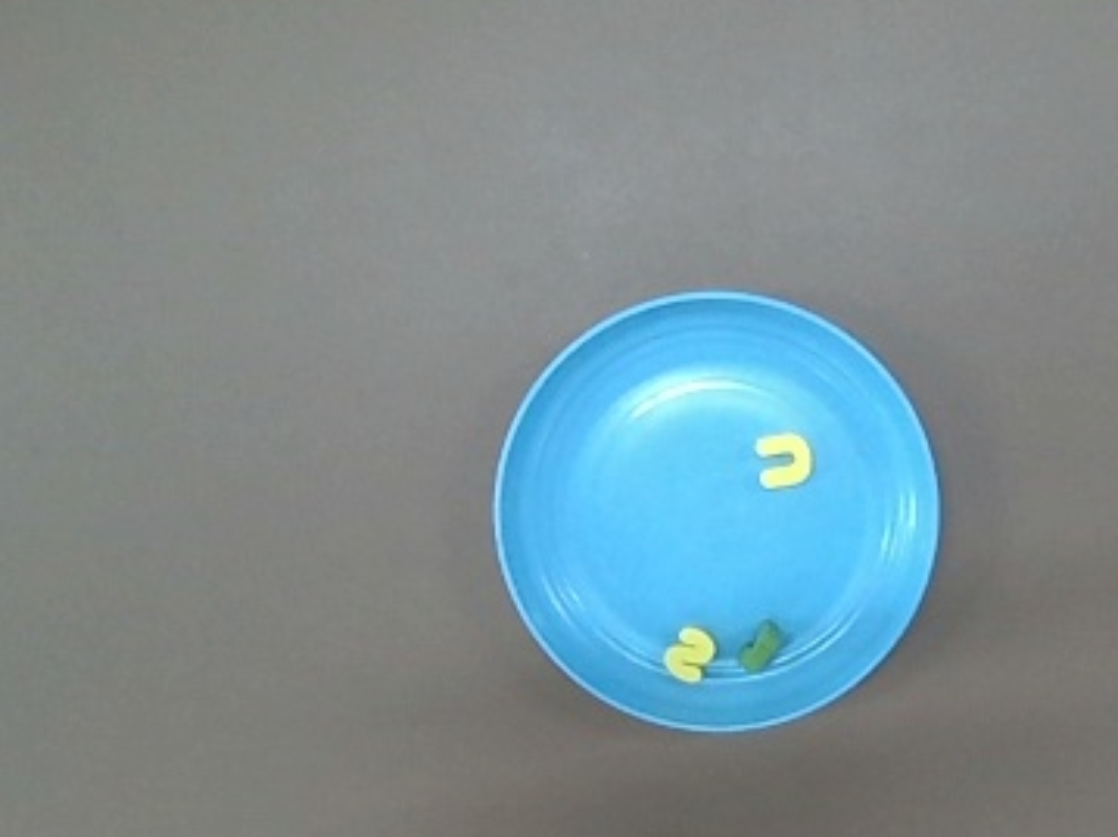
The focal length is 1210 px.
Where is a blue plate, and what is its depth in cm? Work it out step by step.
Pixel: (643, 533)
Edges: (496, 511), (938, 511)
Apparent span = 938 - 496 = 442 px
Physical span ≈ 19.7 cm
Depth = focal length * physical span / apparent span = 1210 * 19.7 / 442 = 53.9 cm
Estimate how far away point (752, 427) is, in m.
0.550
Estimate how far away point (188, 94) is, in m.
0.535
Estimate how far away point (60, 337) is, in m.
0.552
